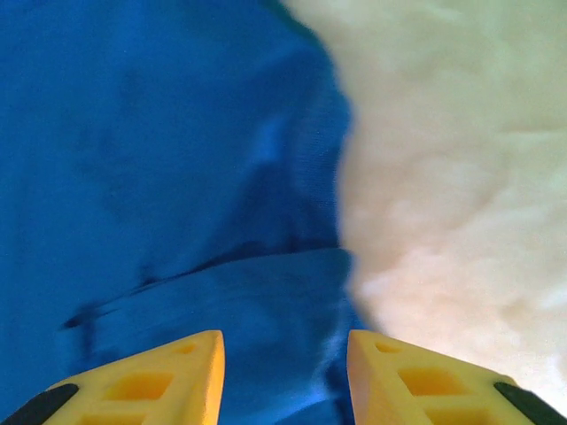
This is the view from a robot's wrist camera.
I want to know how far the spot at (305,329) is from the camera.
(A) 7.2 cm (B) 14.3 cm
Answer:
B
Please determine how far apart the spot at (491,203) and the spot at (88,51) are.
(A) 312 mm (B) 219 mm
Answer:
B
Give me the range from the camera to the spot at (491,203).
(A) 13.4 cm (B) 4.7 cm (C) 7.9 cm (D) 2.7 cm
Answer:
A
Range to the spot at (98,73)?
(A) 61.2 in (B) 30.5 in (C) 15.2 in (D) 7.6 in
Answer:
D
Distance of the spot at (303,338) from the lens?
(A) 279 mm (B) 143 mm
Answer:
B
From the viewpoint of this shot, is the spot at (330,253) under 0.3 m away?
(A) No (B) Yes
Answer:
B
